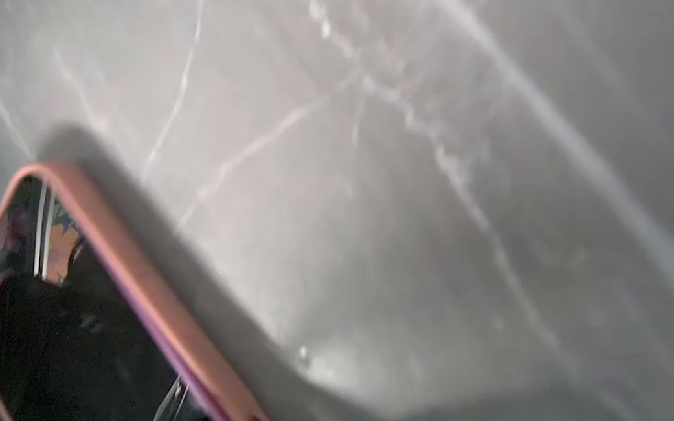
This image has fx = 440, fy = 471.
Give me the range from the camera to the spot at pixel column 568, row 138.
[A] 81 millimeters [B] 48 millimeters
Answer:
A
How far from the camera would you say the spot at pixel column 634, row 300 is?
[A] 81 millimeters [B] 174 millimeters
Answer:
A
What's the as-the-crow-flies distance from the spot at pixel column 568, row 138 to the spot at pixel column 440, row 267?
[A] 61 millimeters [B] 29 millimeters
Answer:
B
